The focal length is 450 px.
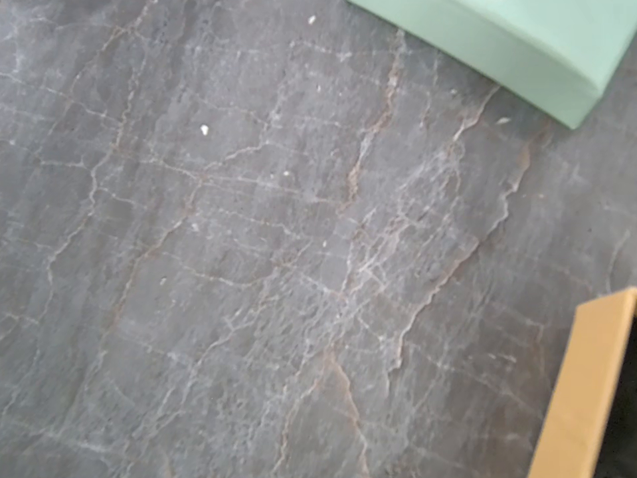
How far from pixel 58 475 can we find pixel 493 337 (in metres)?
0.118

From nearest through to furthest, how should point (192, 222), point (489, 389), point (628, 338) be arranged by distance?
point (628, 338)
point (489, 389)
point (192, 222)

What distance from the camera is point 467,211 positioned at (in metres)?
0.124

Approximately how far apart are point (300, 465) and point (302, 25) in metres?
0.122

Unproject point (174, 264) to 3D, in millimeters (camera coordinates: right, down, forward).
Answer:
(-40, 7, 129)

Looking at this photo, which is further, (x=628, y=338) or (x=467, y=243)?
(x=467, y=243)

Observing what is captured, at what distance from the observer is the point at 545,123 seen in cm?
13.0

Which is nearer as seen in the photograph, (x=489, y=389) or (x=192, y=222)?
(x=489, y=389)

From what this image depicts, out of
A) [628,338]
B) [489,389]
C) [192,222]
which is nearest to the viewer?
[628,338]

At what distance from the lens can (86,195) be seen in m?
0.137

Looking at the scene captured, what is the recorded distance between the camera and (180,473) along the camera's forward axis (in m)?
0.113

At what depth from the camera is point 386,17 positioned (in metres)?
0.143

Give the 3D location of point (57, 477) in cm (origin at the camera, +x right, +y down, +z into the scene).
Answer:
(-6.7, 5.7, 11.6)

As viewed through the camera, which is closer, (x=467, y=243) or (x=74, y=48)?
(x=467, y=243)

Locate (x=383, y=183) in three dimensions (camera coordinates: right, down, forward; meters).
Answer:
(0.019, -0.014, 0.129)

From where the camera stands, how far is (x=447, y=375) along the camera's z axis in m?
0.113

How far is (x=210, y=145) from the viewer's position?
0.138 metres

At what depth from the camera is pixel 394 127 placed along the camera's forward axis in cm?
13.4

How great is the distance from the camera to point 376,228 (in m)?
0.126

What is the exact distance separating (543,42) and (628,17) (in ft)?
0.081

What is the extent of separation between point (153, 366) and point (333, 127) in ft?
0.265

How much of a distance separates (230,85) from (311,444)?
0.330 ft

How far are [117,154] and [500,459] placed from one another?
0.437 ft
